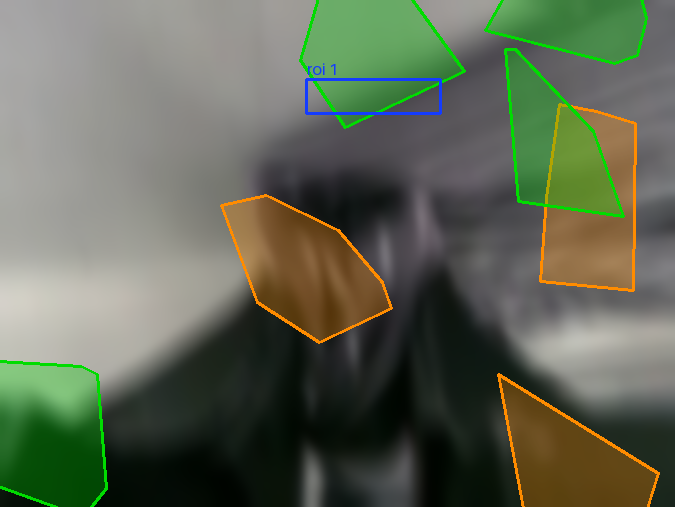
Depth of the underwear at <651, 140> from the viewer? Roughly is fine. approximately 12 centimeters
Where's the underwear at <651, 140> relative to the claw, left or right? right
